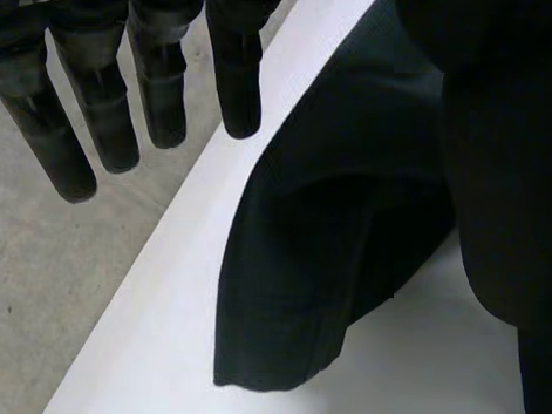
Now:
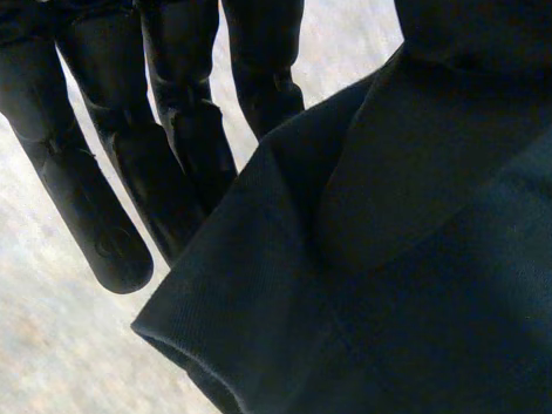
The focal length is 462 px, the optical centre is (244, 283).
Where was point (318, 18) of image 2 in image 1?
out of view
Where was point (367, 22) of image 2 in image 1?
out of view
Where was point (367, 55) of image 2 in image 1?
out of view
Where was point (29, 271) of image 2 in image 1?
out of view
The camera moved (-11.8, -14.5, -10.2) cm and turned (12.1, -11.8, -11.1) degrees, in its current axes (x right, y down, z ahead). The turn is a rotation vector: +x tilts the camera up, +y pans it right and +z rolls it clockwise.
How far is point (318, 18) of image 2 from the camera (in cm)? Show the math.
Match in image 1: out of view, so can't triangulate
Depth ≈ 76.0 cm
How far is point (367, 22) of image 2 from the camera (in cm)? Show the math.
Match in image 1: out of view, so can't triangulate
Depth ≈ 78.3 cm
